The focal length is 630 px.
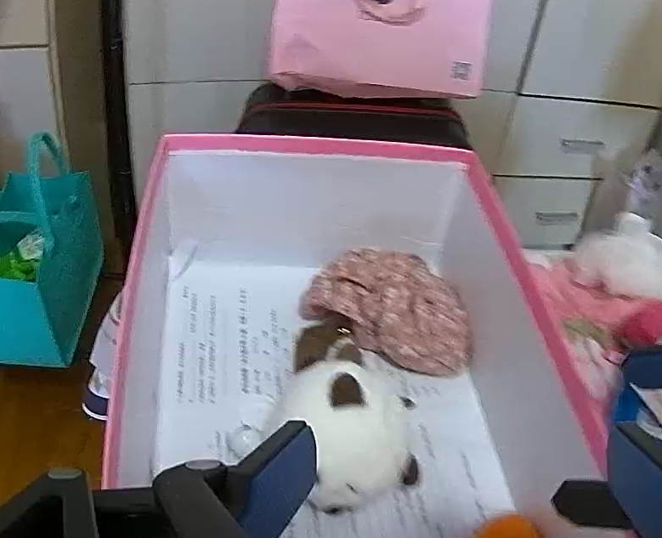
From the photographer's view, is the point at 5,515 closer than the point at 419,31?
Yes

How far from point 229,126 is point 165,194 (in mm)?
732

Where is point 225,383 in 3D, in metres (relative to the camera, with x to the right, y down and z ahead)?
(-0.065, 0.069, 0.380)

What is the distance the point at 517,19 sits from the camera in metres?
1.010

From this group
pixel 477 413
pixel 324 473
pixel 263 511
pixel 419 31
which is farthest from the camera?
pixel 419 31

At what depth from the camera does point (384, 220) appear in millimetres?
438

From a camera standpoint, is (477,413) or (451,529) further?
(477,413)

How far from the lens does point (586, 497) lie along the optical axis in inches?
6.71

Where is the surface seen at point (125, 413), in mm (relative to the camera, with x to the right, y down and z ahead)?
(-86, 57, 246)

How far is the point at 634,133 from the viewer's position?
3.946 ft

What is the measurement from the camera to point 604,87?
3.677ft

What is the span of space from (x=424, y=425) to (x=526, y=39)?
0.885 metres

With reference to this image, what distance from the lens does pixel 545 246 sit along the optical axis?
1396 millimetres

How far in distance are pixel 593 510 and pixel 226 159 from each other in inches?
12.04

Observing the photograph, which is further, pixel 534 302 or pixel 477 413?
pixel 477 413

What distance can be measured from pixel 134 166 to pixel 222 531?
112.4 cm

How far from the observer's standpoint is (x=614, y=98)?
3.737 ft

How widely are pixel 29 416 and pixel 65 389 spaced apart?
0.093 meters

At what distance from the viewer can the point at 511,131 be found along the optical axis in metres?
1.170

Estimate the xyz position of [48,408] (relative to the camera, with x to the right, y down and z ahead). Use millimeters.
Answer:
(-546, 255, 1104)

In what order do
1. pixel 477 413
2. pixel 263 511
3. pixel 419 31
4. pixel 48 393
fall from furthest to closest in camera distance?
1. pixel 48 393
2. pixel 419 31
3. pixel 477 413
4. pixel 263 511

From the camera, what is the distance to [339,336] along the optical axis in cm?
39.3

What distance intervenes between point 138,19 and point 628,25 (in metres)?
0.870
